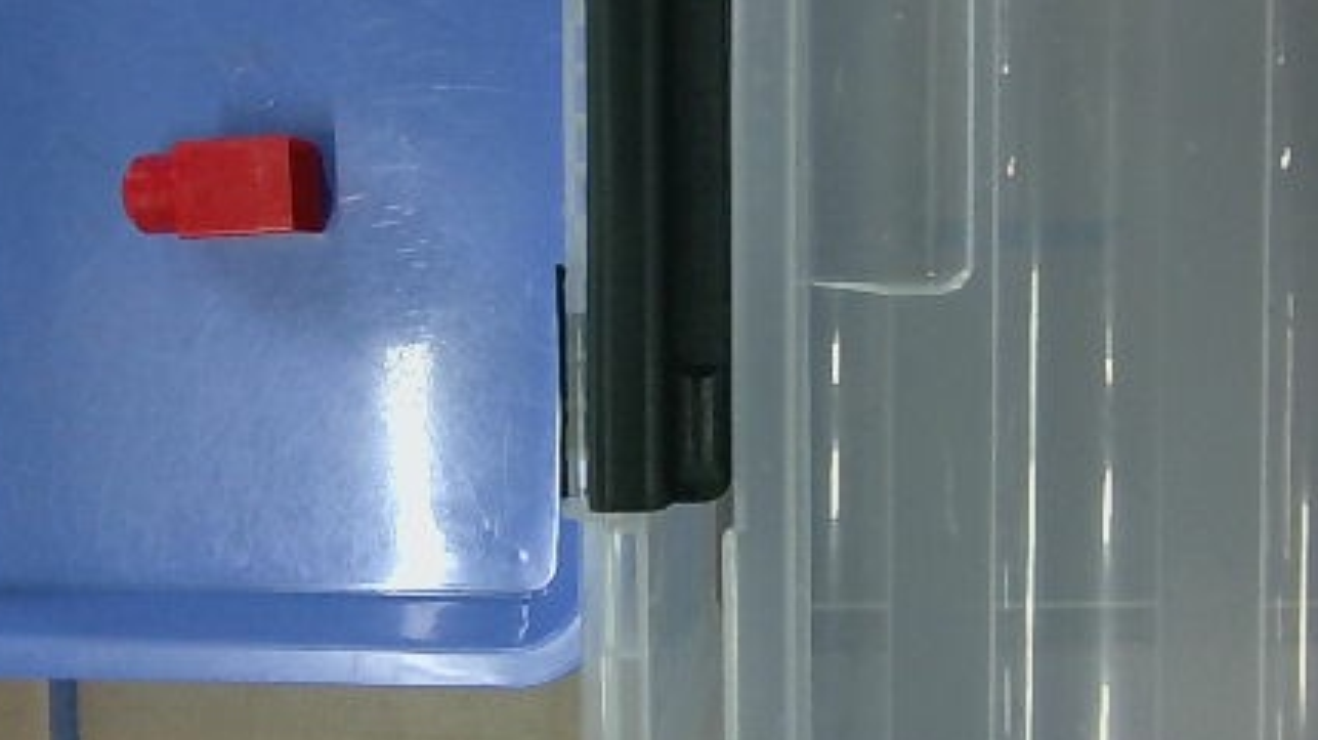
Q1. For a two-finger grasp, how wide is the red block, in centimetres? Just the number.
A1. 3.3

Q2. The red block — depth, in centimetres? Just the number.
A2. 45.6

Q3. What would the red block measure tip to tip, in centimetres? Just the number.
A3. 6.3

